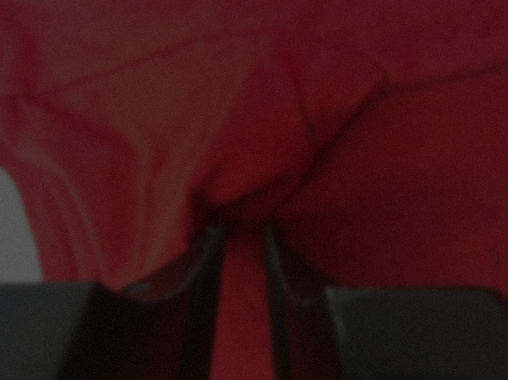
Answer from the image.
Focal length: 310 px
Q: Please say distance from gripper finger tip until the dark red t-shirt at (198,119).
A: Around 65 millimeters
